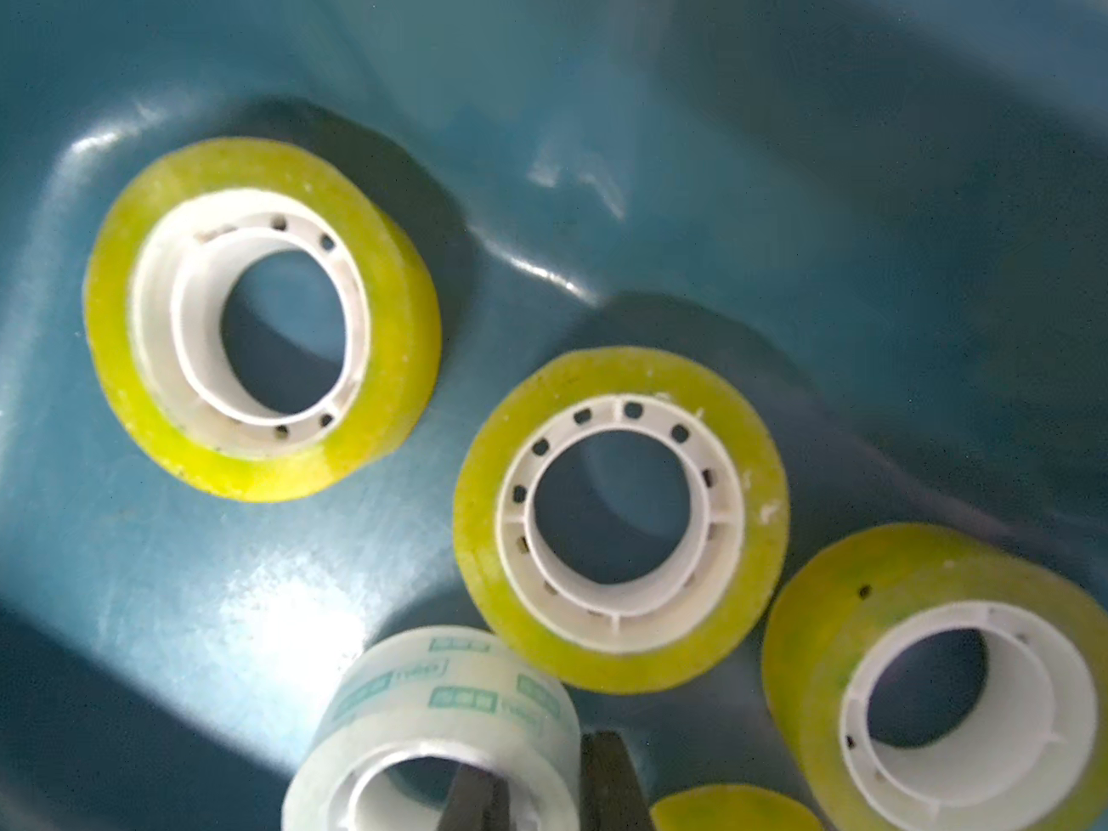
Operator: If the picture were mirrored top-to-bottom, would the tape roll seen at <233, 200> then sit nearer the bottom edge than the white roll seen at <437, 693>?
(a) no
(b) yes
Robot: (b)
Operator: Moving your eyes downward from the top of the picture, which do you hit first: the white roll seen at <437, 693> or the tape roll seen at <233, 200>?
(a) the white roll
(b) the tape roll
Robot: (b)
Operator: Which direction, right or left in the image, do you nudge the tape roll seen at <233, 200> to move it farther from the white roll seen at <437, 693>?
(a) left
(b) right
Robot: (a)
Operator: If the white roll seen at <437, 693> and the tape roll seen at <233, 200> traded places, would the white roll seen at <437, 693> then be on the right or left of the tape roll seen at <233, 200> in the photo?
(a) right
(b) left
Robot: (b)
